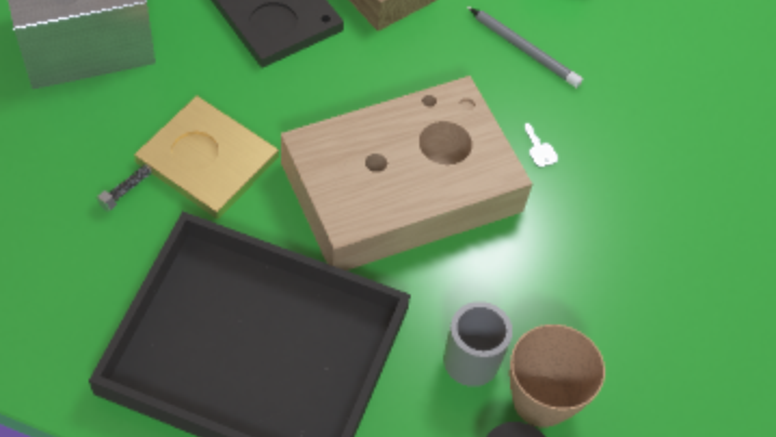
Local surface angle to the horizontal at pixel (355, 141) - 0 degrees
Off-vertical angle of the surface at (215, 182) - 90 degrees
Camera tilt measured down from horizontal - 57 degrees
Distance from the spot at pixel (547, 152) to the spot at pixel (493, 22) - 144 mm
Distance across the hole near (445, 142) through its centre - 44 mm
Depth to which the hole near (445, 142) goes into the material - 30 mm
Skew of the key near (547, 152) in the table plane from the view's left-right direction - 69 degrees
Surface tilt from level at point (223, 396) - 0 degrees
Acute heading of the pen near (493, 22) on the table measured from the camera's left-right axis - 41 degrees
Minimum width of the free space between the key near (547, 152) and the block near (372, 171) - 30 mm
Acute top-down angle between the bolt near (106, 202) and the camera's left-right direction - 47 degrees
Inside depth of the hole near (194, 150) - 5 mm
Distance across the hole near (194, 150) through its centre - 40 mm
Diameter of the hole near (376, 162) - 18 mm
